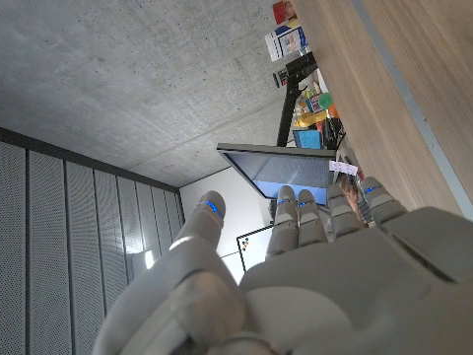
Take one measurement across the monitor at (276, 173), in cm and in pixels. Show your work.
Real size: about 34.9 cm
Endpoints: (238, 171), (332, 177)
Size in the image = sqrt((332 - 238)^2 + (177 - 171)^2) = 94 px
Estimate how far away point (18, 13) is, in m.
0.787
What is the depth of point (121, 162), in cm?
181.8
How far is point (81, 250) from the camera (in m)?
1.367
